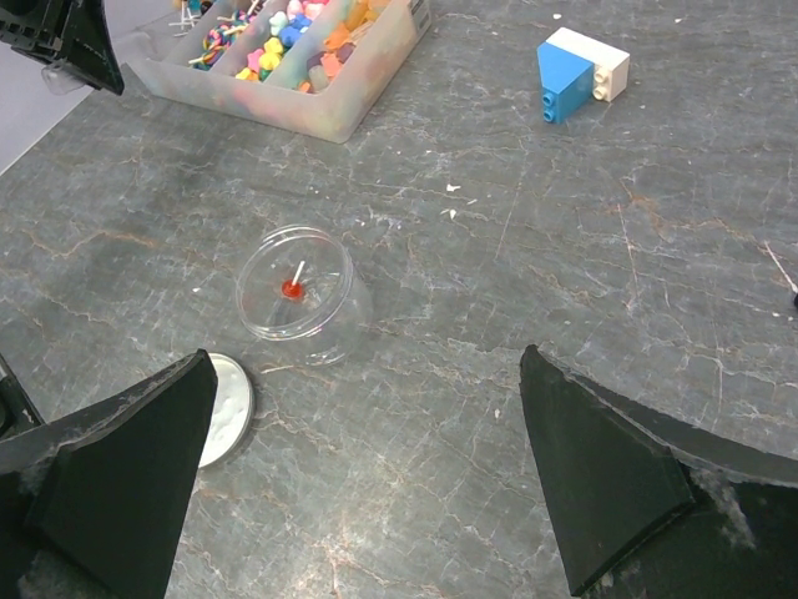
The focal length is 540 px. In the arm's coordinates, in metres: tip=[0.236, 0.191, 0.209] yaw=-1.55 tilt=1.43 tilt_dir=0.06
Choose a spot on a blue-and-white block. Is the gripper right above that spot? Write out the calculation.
Blue-and-white block: at (566, 71)
Where the gripper would land: (467, 496)
Offset right in the picture ≈ 0.107 m
Offset up in the picture ≈ 0.291 m
Picture right, in the arm's axes = (cos(yaw), sin(yaw)) = (cos(-1.55), sin(-1.55)) = (0.021, -1.000)
Picture up, in the arm's axes = (-sin(yaw), cos(yaw)) = (1.000, 0.021)
Move = offset right × picture right + offset up × picture up = 0.107 × (0.021, -1.000) + 0.291 × (1.000, 0.021) = (0.293, -0.101) m
Target = tip + move = (0.236, 0.191) + (0.293, -0.101) = (0.529, 0.090) m
Distance to move = √(0.293² + (-0.101)²) = 0.310 m
Lined up (within 0.02 m)? 0.310 ≥ 0.02, so no
